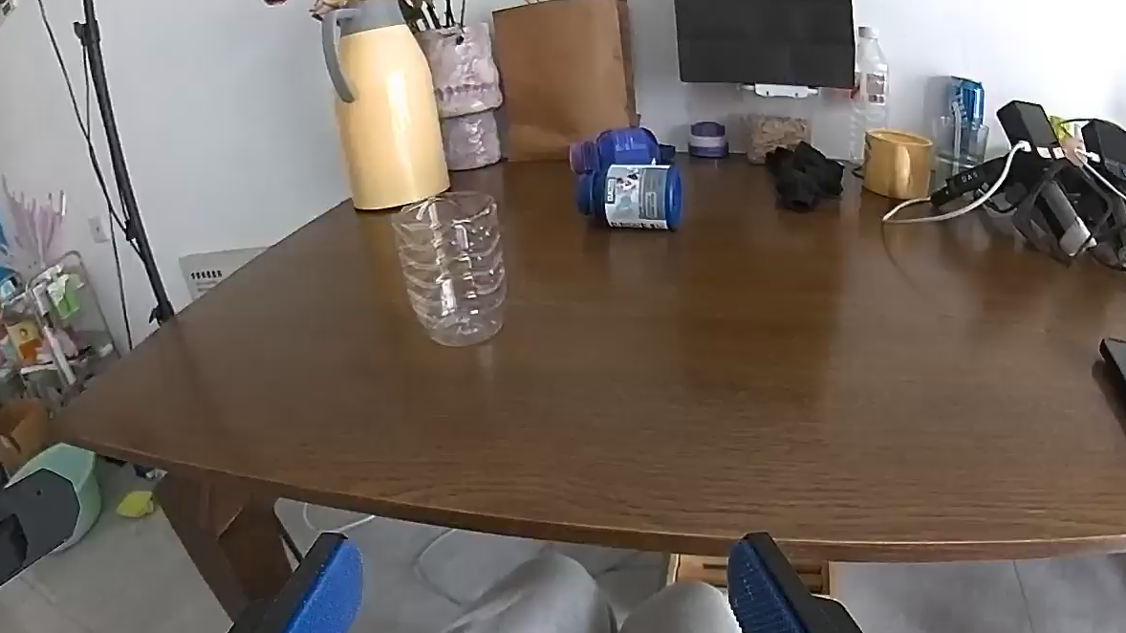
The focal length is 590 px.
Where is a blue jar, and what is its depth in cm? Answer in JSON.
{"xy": [620, 197], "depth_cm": 53.0}
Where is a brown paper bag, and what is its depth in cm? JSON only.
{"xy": [562, 54], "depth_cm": 78.9}
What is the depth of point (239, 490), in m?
0.313
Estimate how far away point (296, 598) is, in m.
0.088
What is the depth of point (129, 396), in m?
0.403
